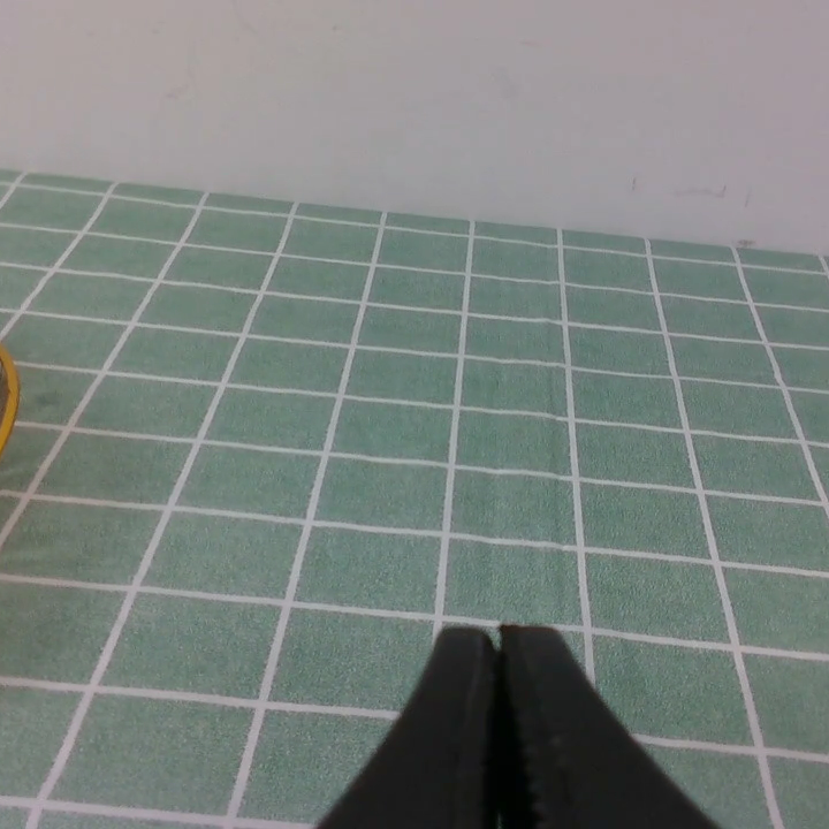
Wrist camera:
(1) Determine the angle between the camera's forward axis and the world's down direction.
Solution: 54 degrees
